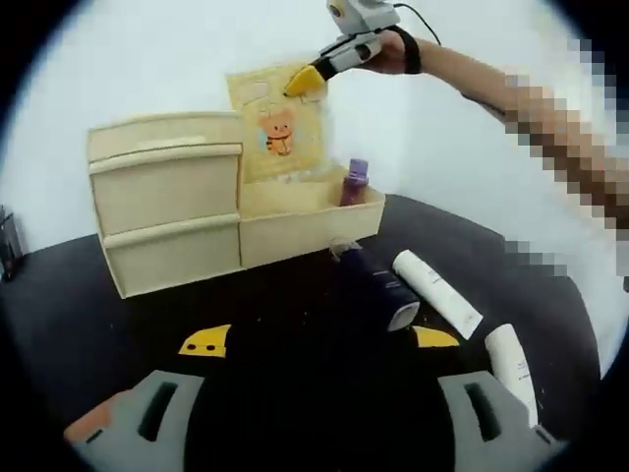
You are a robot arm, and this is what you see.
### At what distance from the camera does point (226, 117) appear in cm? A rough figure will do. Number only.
13

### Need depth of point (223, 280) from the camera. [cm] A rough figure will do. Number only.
18

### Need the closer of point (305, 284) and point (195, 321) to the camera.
point (195, 321)

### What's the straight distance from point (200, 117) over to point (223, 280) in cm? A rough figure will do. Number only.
14

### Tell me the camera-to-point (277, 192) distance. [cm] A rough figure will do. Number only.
26

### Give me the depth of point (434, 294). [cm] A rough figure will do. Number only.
17

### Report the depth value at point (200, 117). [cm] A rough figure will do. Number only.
12

